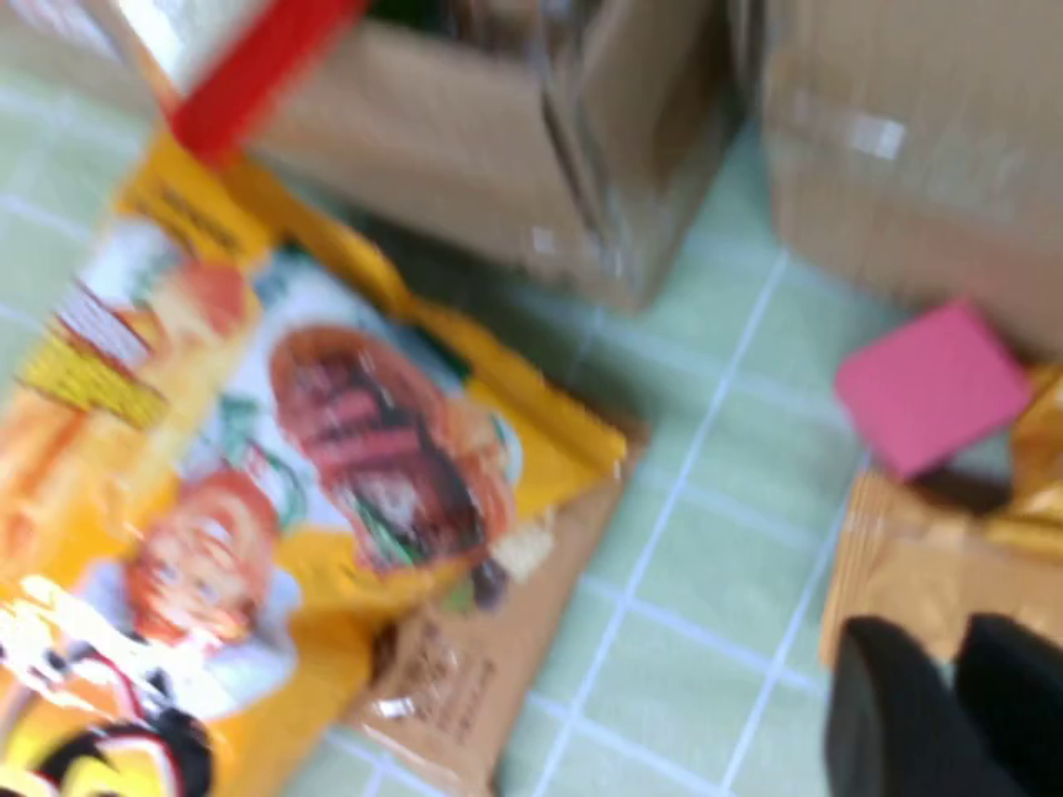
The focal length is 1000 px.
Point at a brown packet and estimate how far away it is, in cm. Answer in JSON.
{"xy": [920, 563], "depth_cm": 28.0}
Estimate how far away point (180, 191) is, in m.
0.294
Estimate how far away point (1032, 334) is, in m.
0.281
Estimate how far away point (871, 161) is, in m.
0.222
